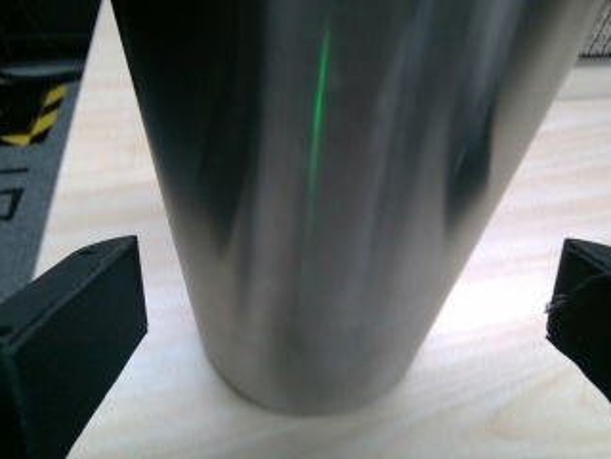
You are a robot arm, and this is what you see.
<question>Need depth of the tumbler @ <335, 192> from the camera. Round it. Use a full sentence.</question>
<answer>Along the camera's viewing axis, the tumbler @ <335, 192> is 0.08 metres out.</answer>
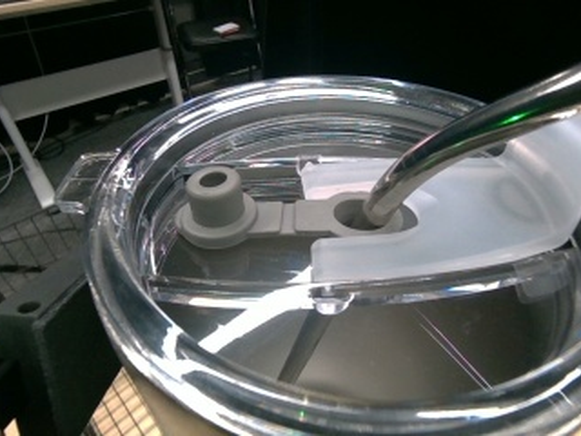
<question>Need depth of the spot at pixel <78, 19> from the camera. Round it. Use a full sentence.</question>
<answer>Along the camera's viewing axis, the spot at pixel <78, 19> is 1.74 metres out.</answer>
